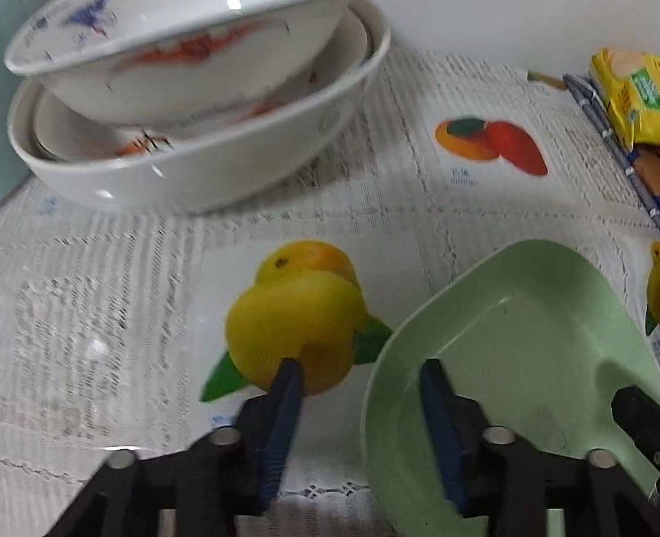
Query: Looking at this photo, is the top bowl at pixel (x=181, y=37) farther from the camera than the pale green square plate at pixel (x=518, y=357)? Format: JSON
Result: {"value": false}
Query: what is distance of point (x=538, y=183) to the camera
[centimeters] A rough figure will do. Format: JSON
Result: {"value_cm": 19}
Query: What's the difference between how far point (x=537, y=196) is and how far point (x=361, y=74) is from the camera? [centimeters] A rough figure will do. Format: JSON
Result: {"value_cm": 7}
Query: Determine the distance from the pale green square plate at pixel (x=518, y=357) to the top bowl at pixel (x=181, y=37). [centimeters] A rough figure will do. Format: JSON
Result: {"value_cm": 18}
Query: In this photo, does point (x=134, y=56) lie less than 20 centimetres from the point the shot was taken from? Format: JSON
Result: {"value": true}
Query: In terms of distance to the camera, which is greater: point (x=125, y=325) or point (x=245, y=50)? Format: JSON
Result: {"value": "point (x=125, y=325)"}
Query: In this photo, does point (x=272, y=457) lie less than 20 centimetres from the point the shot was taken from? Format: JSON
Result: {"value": true}
